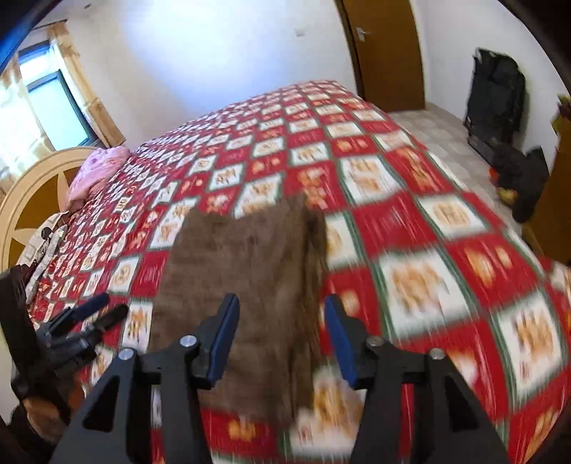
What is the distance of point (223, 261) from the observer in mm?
255

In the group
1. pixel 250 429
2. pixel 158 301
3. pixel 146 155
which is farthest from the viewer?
pixel 146 155

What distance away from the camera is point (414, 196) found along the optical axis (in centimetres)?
25.6

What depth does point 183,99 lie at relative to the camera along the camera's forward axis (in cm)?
175.6

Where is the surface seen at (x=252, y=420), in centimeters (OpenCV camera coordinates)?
(-2.5, 16.6, 15.4)

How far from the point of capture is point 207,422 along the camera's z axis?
0.160 meters

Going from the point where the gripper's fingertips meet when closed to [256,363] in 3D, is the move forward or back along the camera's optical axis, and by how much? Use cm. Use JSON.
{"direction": "forward", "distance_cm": 3.8}

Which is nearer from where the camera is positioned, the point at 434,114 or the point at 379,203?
the point at 379,203

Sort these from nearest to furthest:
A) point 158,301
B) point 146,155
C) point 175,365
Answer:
point 175,365, point 158,301, point 146,155

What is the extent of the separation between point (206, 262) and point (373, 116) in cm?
57.3

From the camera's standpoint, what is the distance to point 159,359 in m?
0.067

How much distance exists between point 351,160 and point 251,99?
42.46 inches

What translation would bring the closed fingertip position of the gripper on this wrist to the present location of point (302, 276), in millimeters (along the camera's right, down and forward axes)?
(21, -6, 75)

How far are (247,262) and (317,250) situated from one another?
0.258 ft

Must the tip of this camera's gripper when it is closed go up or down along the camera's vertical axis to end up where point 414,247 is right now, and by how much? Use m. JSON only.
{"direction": "up", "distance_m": 0.033}

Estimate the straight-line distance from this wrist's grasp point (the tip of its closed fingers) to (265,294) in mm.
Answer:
72

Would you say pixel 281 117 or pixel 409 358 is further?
pixel 281 117

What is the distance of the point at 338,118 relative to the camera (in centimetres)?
52.5

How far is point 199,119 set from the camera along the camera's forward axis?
1.203 metres

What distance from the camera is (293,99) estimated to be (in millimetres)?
764

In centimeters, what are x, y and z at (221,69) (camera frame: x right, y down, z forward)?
(-56.9, -171.7, 159.0)

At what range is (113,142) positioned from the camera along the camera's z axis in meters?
1.446

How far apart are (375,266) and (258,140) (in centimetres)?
50.0

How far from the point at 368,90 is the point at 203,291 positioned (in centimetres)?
245.0

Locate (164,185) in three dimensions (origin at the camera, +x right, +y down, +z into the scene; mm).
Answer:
(-336, -169, 562)

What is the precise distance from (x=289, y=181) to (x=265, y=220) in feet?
0.462

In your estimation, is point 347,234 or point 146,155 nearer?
point 347,234
